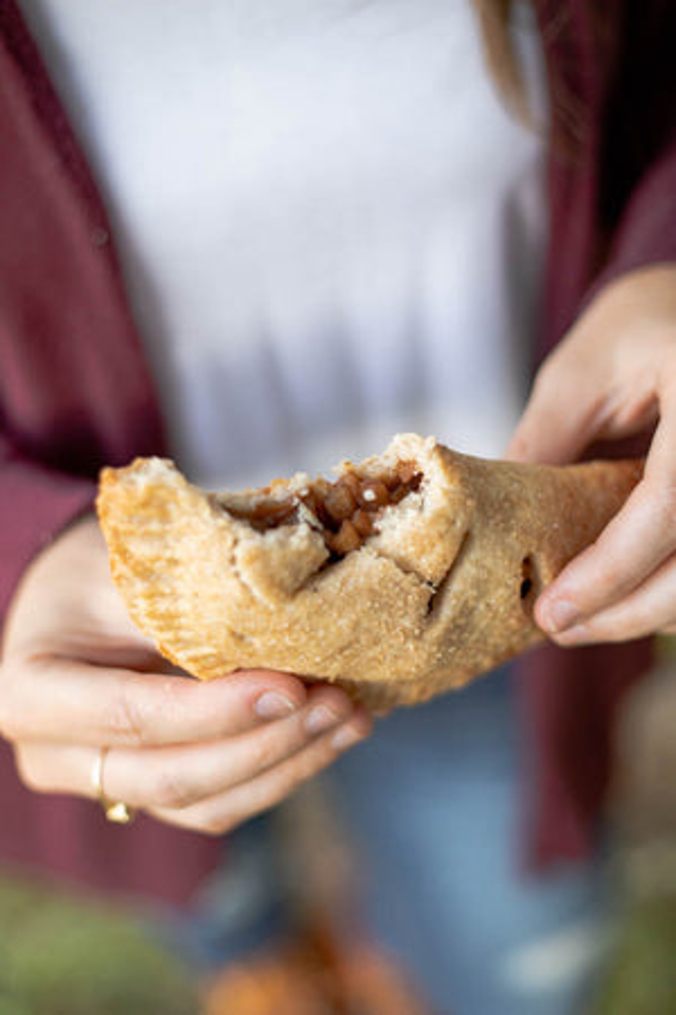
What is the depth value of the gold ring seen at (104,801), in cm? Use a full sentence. Judging by eye, the gold ring seen at (104,801) is 36.1 centimetres from the camera.
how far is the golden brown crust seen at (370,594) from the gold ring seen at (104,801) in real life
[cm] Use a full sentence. The direct distance between the gold ring seen at (104,801) and the golden brown crust seen at (370,594) works out to 10.8 centimetres.
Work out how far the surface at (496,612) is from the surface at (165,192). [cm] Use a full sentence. The real-world distance between the surface at (496,612) and the surface at (165,192) is approximately 17.1 centimetres.
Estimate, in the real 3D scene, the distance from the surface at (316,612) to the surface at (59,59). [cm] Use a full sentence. The segment joining the surface at (316,612) and the surface at (59,59) has a length of 18.3 centimetres.
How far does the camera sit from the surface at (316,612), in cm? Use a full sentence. The range from the camera to the surface at (316,612) is 30.9 centimetres.
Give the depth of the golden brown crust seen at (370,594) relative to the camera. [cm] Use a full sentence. The estimated depth of the golden brown crust seen at (370,594) from the camera is 31.4 centimetres.
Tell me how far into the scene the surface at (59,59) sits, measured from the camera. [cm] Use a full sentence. In camera coordinates, the surface at (59,59) has a depth of 37.0 centimetres.
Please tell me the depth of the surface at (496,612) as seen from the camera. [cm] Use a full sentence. The distance between the lens and the surface at (496,612) is 34.0 centimetres.
